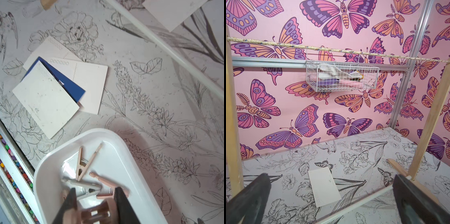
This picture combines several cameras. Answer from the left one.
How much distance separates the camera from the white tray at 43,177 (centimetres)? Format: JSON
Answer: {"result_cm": 23.2}
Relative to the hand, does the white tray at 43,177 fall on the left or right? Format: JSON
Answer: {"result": "left"}
